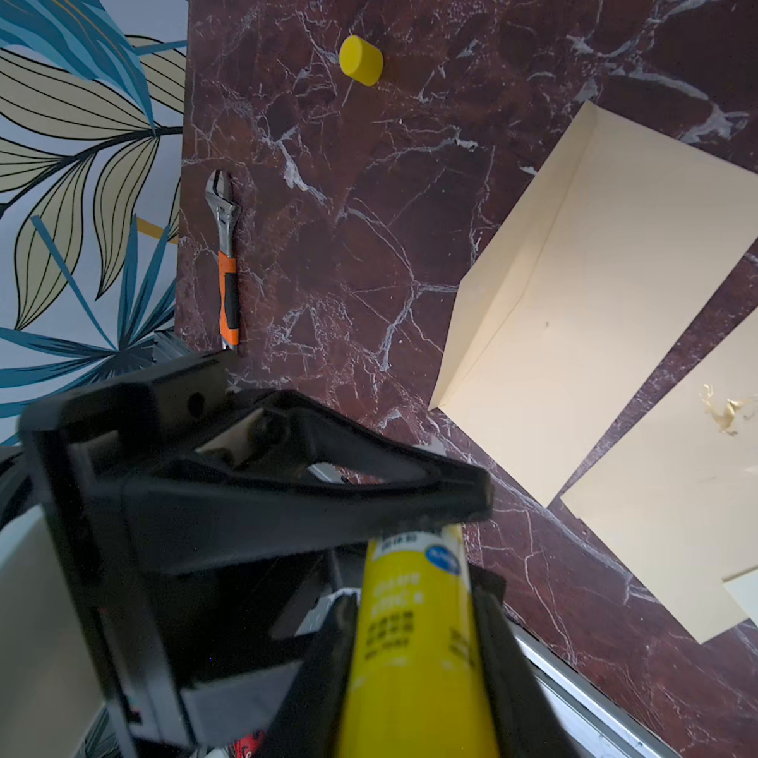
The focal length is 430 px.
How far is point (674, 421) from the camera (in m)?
0.250
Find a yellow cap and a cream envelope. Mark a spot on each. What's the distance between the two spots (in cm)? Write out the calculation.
Yellow cap: at (360, 54), depth ≈ 32.1 cm
Cream envelope: at (630, 227), depth ≈ 25.1 cm
Offset in the image plane ≈ 22.1 cm
Depth offset = 32.1 - 25.1 = 7.0 cm
Straight-line distance = √(offset in the image plane² + depth offset²) = √(22.1² + 7.0²) = 23.2 cm
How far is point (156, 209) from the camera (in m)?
0.595
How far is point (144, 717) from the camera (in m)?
0.111
